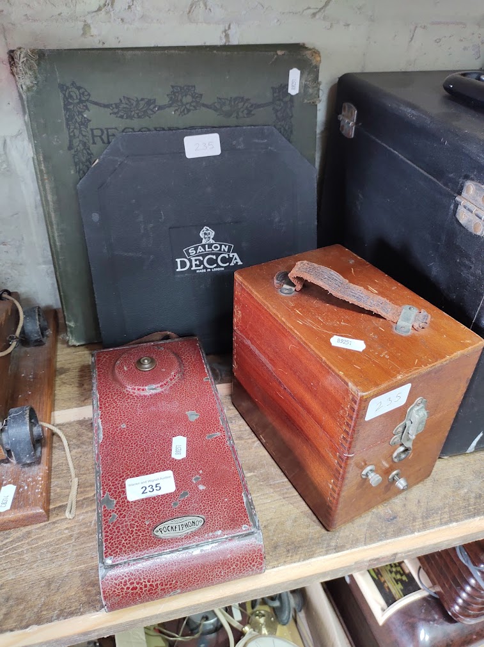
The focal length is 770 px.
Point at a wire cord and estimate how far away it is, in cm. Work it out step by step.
Position in the image: (72, 472)
Edge pixels: (52, 424), (75, 516)
Span in pixels = √((75 − 52)² + (516 − 424)²) = 95 px
Actual span ≈ 9.1 cm
Distance = focal length × actual span ÷ span in pixels = 770 × 9.1 ÷ 95 = 73.8 cm
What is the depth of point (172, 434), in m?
0.754
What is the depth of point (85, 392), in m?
0.868
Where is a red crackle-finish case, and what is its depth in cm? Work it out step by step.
Position in the image: (166, 477)
Edge pixels: (148, 343), (181, 592)
Span in pixels = √((181 − 148)² + (592 − 343)²) = 251 px
Actual span ≈ 23.2 cm
Distance = focal length × actual span ÷ span in pixels = 770 × 23.2 ÷ 251 = 71.2 cm
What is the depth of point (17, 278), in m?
0.945
